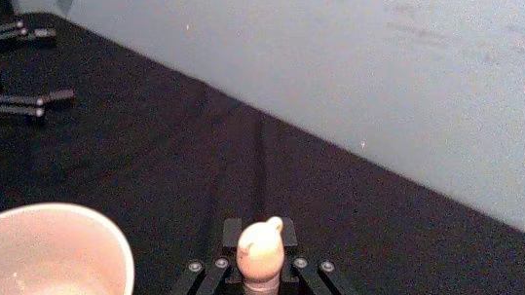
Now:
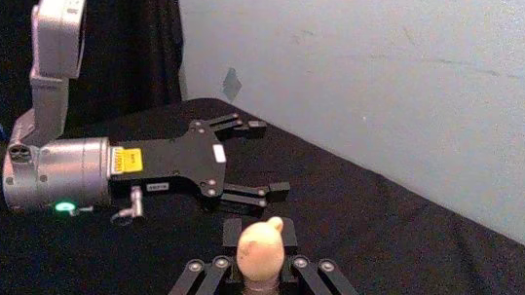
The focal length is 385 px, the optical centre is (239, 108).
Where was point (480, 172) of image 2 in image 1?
[279, 74]
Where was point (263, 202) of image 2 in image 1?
[40, 112]
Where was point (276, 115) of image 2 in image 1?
[109, 27]
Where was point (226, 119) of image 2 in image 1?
[7, 28]
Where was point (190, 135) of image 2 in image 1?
out of view
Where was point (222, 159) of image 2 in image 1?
out of view
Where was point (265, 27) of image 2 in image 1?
out of view
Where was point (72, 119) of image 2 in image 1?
out of view
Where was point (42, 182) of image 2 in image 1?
out of view
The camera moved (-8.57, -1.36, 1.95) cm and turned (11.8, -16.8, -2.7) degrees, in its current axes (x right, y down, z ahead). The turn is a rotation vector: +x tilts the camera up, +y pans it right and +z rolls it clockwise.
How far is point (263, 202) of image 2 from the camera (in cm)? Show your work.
Match in image 1: (40, 112)
Lens distortion: small
Corrected for the turn = (40, 112) rotated by (-11.8, 16.8, 2.7) degrees = (163, 183)
Parallax in x = 163 - 263 = -100 px
Pixels from centre = 163 - 239 = -76 px
Depth = (focal length · move right - pixels from centre · move ahead) / parallax = (385 · (-8.57) - (-76) · 1.95) / (-100) = (-3299.45 - (-148.2)) / (-100) = -3151.25 / (-100) = 31.5 cm
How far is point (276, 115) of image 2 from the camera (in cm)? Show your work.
Match in image 1: (109, 27)
Lens distortion: small
Corrected for the turn = (109, 27) rotated by (-11.8, 16.8, 2.7) degrees = (230, 107)
Parallax in x = 230 - 276 = -46 px
Pixels from centre = 230 - 239 = -9 px
Depth = (focal length · move right - pixels from centre · move ahead) / parallax = (385 · (-8.57) - (-9) · 1.95) / (-46) = (-3299.45 - (-17.55)) / (-46) = -3281.9 / (-46) = 71.3 cm
